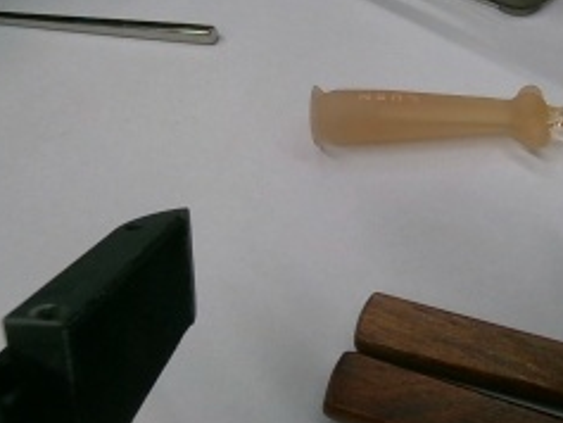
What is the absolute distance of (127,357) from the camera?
0.072 meters

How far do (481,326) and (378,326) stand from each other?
2.5 centimetres

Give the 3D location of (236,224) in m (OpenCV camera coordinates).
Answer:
(-0.014, 0.004, 0.171)

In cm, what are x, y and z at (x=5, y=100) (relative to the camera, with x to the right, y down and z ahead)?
(-12.1, -5.0, 24.7)

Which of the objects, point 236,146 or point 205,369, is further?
point 236,146

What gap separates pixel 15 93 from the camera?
9.82 inches

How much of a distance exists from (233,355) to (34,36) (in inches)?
8.63

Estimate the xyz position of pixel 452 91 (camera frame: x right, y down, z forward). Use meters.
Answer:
(0.064, -0.045, 0.186)

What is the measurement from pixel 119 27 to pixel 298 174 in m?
0.141

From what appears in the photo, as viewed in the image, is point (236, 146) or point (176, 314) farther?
point (236, 146)

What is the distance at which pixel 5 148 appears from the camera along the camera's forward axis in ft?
0.736

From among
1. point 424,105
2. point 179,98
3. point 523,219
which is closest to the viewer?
point 523,219

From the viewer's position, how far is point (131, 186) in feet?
0.634

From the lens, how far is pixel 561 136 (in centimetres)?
16.1

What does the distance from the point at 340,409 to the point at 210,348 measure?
44 mm

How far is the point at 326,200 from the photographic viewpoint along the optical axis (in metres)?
0.168

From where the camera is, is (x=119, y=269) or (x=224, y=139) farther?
(x=224, y=139)

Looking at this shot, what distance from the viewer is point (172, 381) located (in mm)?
143

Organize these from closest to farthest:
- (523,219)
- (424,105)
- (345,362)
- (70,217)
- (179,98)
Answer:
(345,362)
(523,219)
(424,105)
(70,217)
(179,98)

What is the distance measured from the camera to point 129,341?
0.239ft

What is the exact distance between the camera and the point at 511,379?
11.1cm

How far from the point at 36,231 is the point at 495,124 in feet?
0.524

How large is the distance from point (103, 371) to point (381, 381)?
0.070 m
